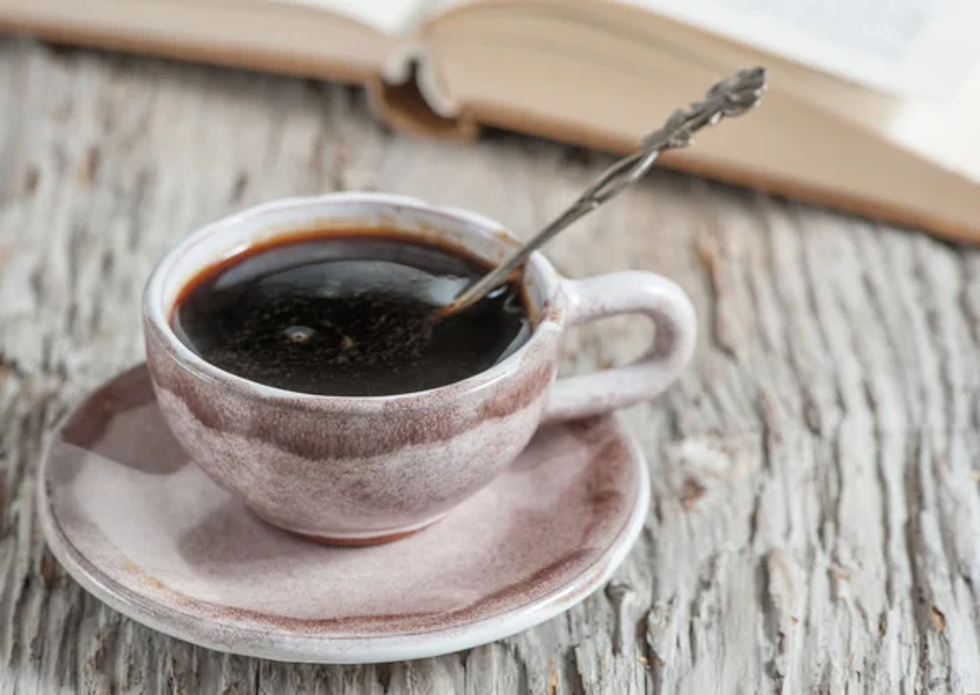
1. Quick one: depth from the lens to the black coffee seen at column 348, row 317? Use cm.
42.3 cm.
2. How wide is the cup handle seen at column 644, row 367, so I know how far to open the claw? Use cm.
3.4 cm.
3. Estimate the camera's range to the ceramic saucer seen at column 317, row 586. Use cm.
40.3 cm.
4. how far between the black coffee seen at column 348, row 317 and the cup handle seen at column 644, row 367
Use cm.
7.4 cm.
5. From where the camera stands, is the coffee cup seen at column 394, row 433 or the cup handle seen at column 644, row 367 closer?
The coffee cup.
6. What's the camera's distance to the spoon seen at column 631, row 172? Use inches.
16.2 in.
